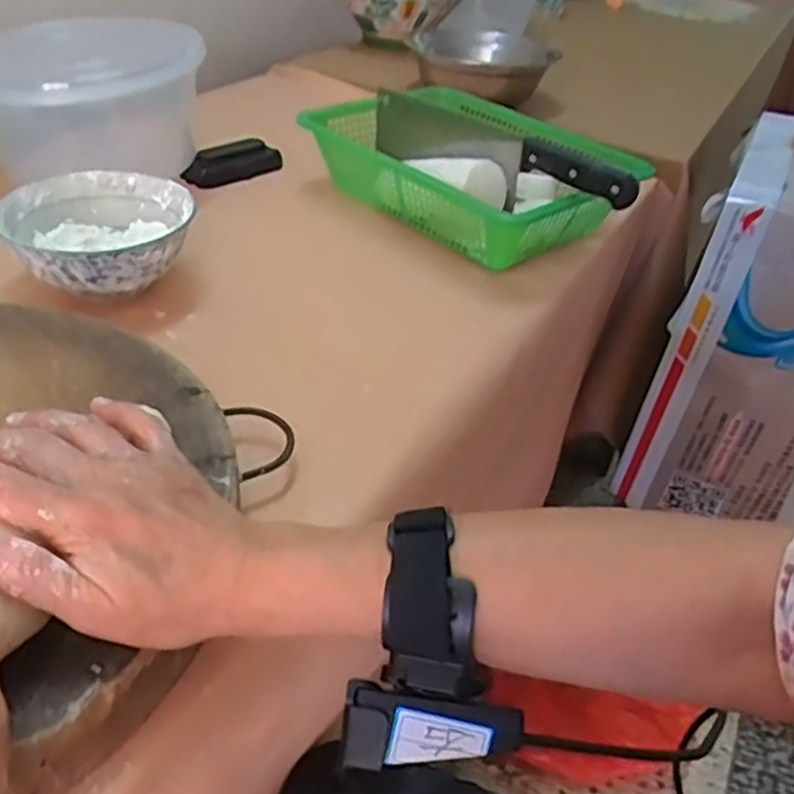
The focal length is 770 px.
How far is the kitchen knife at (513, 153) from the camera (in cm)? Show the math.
Opposite edges: (376, 122), (630, 206)
Actual size parallel to the image plane ≈ 25.7 cm
Size in pixels = √((630 − 376)² + (206 − 122)²) = 268 px
Depth = focal length × actual size / size in pixels = 770 × 25.7 / 268 = 73.8 cm
